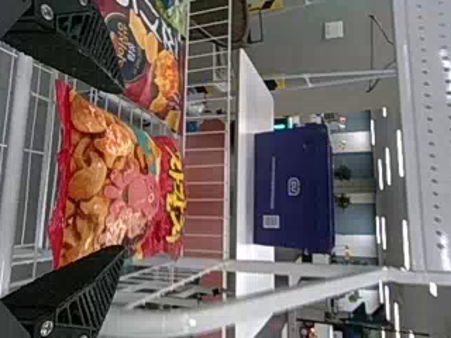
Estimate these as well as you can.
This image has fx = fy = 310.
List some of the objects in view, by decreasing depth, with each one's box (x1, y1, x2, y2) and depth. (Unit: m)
- blue storage box: [254, 124, 335, 254]; 1.267 m
- red chip bag: [96, 0, 187, 134]; 0.372 m
- red chip bag: [49, 82, 182, 268]; 0.279 m

